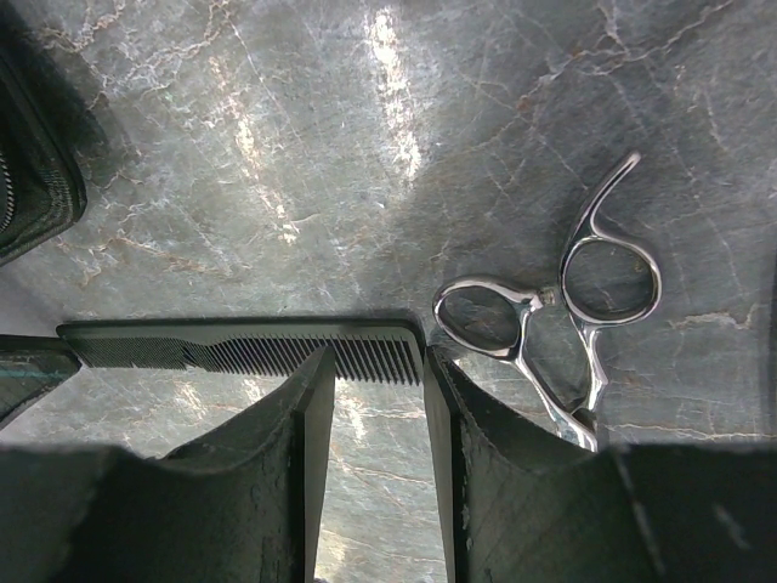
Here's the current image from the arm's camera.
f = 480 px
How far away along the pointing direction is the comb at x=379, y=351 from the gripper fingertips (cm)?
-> 0.5 cm
